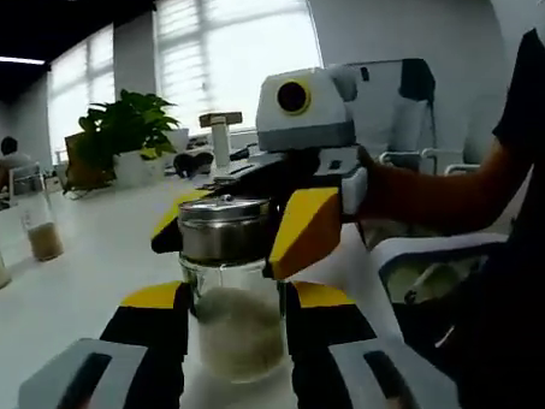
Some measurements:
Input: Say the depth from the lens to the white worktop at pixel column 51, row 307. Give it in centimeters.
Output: 15.4 centimeters.
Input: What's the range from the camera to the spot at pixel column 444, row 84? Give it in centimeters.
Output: 180.8 centimeters.
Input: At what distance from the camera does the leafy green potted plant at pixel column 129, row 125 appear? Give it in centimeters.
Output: 72.2 centimeters.
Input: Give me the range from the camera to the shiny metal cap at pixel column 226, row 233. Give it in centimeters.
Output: 8.9 centimeters.
